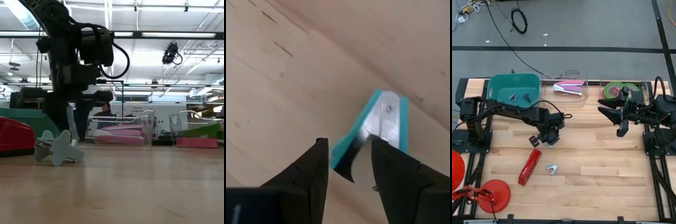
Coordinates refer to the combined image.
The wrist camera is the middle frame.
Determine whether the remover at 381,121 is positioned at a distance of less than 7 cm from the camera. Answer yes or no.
no
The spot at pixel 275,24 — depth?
roughly 12.5 cm
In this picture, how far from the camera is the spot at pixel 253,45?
roughly 12.8 cm
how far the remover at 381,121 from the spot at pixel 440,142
roughly 4.0 cm
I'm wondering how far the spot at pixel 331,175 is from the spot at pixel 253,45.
roughly 9.8 cm
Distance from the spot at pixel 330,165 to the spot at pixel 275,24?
roughly 9.5 cm
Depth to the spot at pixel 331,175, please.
roughly 13.2 cm
